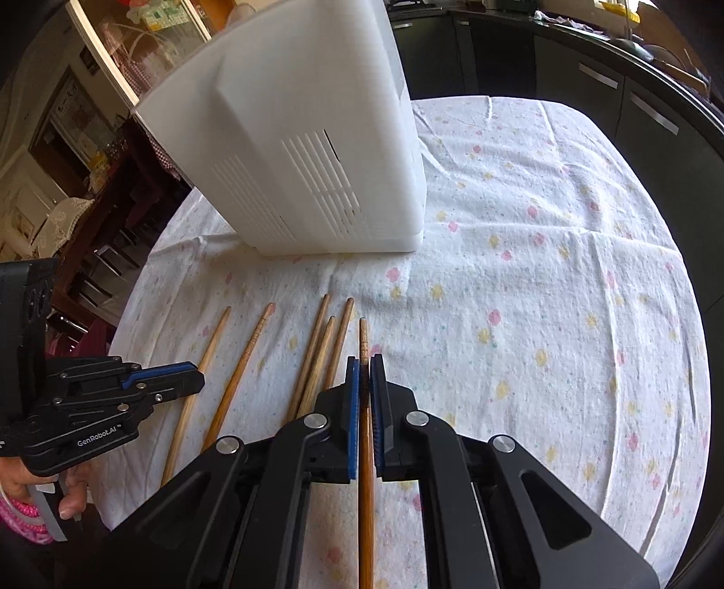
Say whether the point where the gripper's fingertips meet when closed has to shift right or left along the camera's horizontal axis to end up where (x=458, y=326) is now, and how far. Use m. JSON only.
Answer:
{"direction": "right", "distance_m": 0.053}

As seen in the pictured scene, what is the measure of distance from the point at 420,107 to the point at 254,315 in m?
0.310

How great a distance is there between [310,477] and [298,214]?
0.461 ft

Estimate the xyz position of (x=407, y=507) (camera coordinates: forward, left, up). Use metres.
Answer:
(0.106, -0.023, -0.100)

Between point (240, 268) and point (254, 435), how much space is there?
137 millimetres

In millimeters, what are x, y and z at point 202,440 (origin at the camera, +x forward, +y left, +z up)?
(154, 109, -98)

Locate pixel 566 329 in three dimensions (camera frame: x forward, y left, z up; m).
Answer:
(0.122, -0.113, -0.016)

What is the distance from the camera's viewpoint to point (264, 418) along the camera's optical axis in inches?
5.92

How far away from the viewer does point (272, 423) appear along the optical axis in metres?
0.147

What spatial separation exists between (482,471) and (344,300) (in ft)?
0.420

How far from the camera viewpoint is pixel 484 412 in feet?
0.387

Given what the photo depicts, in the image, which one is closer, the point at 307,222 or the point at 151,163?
the point at 307,222

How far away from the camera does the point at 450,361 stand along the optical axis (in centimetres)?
13.6

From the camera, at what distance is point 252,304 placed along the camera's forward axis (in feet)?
0.646

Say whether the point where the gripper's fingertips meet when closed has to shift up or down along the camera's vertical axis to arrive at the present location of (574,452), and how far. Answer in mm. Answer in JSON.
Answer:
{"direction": "down", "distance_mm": 38}

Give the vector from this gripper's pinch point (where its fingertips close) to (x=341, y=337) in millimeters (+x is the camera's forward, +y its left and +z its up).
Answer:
(30, 11, 15)

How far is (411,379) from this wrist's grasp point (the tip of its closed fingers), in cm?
2.7

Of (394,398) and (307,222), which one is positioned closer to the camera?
(394,398)

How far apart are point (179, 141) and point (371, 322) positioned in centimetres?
15.5

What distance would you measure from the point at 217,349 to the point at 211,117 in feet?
0.514

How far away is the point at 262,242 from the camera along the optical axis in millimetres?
198

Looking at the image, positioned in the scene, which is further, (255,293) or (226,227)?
(226,227)

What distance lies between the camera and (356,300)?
0.170m

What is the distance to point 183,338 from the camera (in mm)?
205

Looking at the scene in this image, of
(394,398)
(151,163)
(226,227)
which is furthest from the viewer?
(151,163)

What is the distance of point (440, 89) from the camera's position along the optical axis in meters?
1.311

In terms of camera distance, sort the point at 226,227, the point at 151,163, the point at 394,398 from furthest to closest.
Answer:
the point at 151,163
the point at 226,227
the point at 394,398
